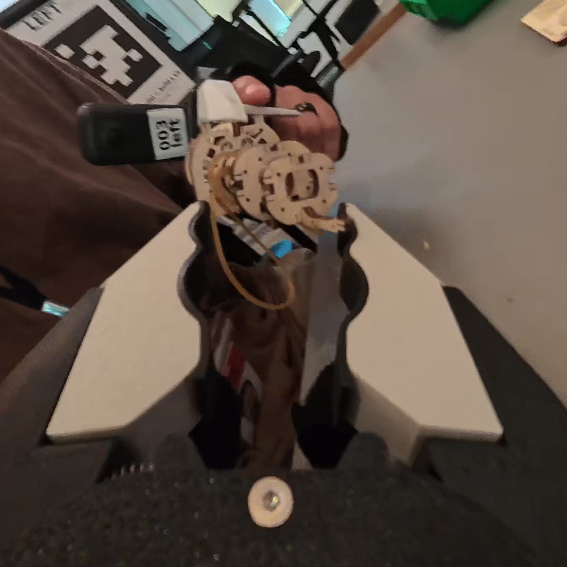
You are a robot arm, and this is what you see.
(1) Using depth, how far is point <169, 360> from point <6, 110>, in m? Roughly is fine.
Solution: ~0.36 metres
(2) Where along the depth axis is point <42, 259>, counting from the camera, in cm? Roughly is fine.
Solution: ~31 centimetres
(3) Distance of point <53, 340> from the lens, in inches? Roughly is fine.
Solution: ~3 inches
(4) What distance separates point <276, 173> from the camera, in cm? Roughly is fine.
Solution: ~12 centimetres
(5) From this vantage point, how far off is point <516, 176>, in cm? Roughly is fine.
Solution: ~22 centimetres
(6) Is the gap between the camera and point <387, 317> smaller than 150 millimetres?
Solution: yes
